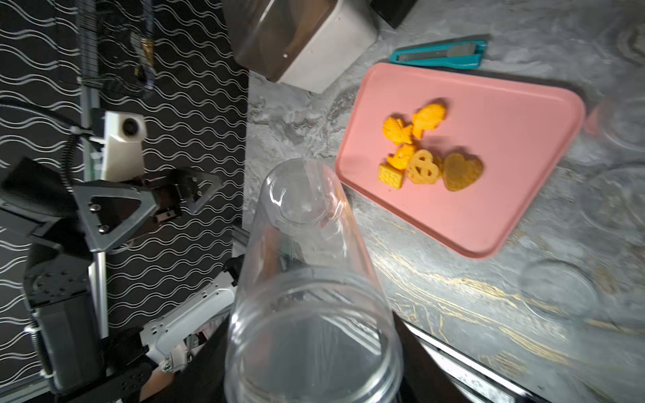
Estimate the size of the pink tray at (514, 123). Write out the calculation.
Real size ≈ 31.8 cm
Opposite edges: (363, 79), (540, 187)
Size in pixels = √((540 − 363)² + (187 − 79)²) = 207 px
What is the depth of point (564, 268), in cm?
26.8
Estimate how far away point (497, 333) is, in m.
0.313
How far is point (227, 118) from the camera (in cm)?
78.4
